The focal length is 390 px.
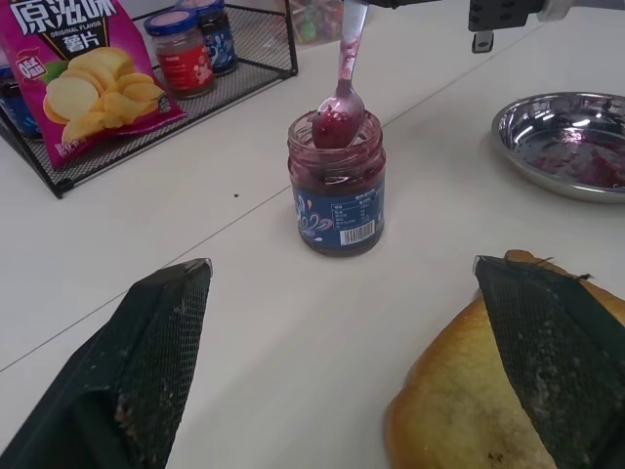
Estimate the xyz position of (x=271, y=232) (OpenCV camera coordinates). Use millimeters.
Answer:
(-28, -2, 278)

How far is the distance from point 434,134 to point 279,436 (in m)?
0.280

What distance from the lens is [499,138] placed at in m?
0.293

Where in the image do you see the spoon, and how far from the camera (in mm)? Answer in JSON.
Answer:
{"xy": [339, 92], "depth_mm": 206}

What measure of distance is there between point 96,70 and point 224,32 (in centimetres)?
18.9

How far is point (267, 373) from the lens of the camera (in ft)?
0.658

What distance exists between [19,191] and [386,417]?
0.371 meters

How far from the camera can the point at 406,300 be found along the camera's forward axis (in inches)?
8.82

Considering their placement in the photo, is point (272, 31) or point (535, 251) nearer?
point (535, 251)

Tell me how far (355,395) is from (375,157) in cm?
12.4

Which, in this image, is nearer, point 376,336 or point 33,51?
point 376,336

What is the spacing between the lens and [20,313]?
0.247 m

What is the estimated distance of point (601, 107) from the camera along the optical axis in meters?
0.308

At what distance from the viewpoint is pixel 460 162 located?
0.313 metres

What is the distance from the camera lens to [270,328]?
0.220 meters

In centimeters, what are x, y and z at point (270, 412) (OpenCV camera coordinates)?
(-2.0, 8.5, 18.5)

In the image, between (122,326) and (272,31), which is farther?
(272,31)

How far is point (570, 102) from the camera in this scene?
1.036 feet
